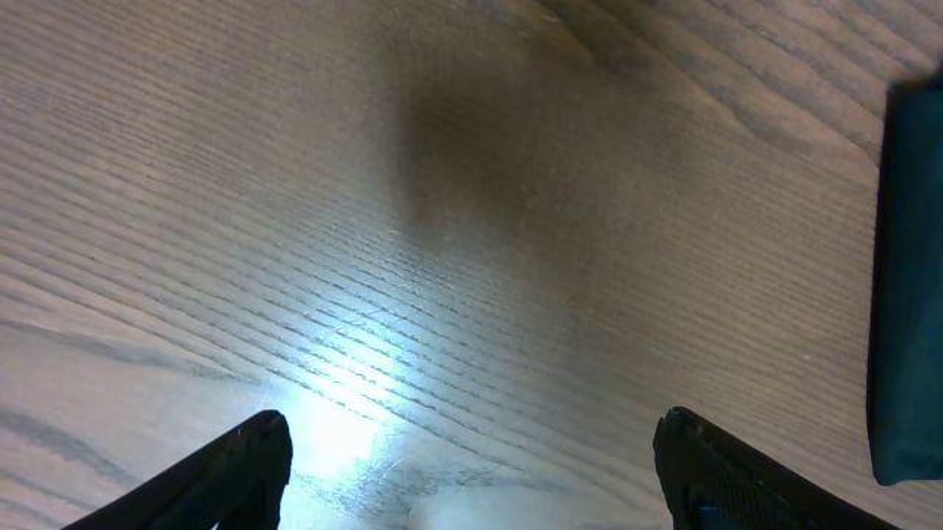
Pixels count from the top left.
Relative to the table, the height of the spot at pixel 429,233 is 0.000 m.
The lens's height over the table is 0.207 m.
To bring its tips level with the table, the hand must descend 0.117 m.
